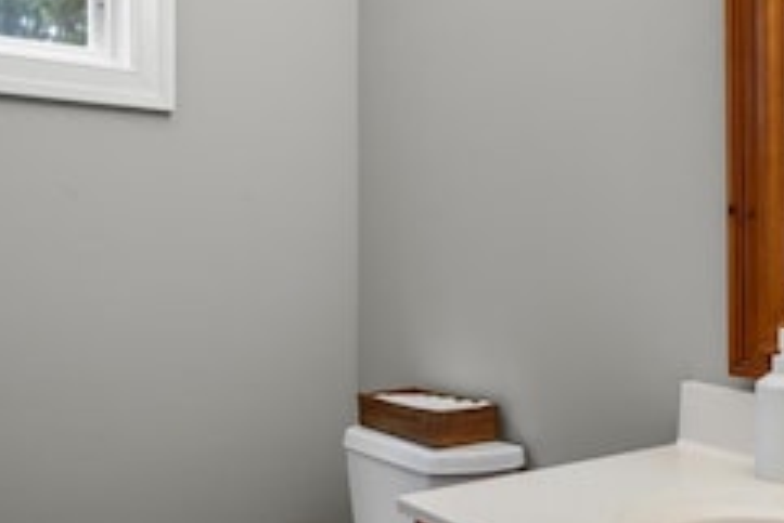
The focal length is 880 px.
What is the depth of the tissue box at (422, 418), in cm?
174.0
